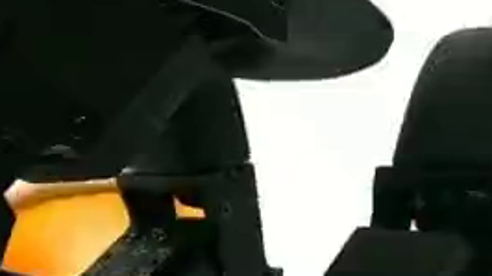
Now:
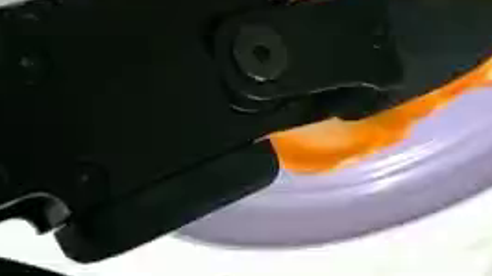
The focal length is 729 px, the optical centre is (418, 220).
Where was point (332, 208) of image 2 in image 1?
out of view
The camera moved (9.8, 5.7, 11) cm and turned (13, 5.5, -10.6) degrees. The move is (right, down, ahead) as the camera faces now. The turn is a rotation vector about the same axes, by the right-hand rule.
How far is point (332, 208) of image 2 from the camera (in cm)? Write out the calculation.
Match in image 1: out of view, so can't triangulate
Depth ≈ 31.1 cm
